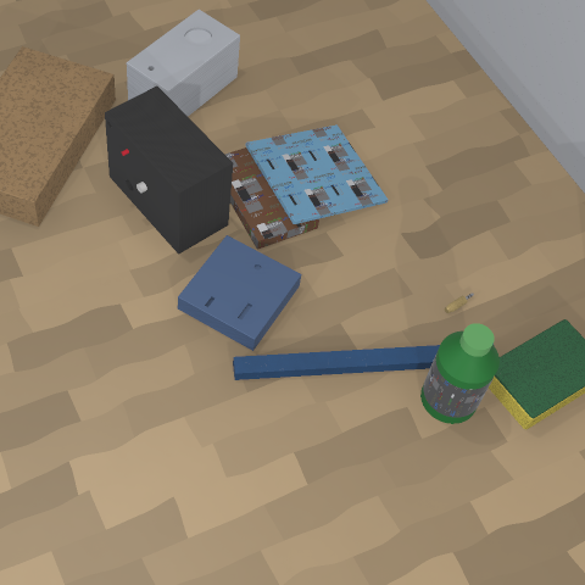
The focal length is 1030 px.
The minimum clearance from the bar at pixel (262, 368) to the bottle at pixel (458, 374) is 0.3 in.
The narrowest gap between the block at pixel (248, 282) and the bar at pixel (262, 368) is 0.6 in.
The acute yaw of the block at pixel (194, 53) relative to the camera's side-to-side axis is 51 degrees.
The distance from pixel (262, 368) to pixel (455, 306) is 9.3 in.
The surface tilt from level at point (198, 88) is 90 degrees.
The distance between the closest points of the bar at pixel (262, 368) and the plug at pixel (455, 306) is 1.8 in.
